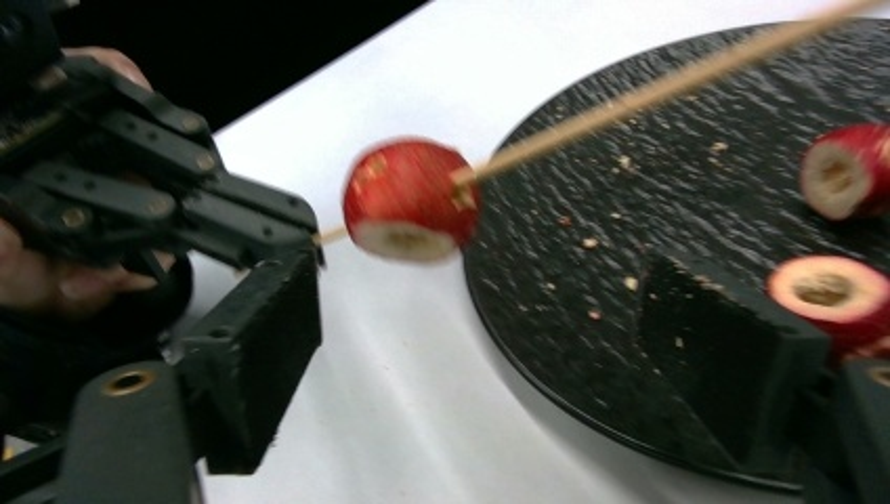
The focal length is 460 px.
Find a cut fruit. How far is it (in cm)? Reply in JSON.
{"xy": [410, 213], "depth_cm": 11.1}
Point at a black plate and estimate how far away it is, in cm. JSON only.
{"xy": [679, 181], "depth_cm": 18.8}
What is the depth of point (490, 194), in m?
0.211
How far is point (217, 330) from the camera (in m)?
0.065
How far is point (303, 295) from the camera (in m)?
0.087
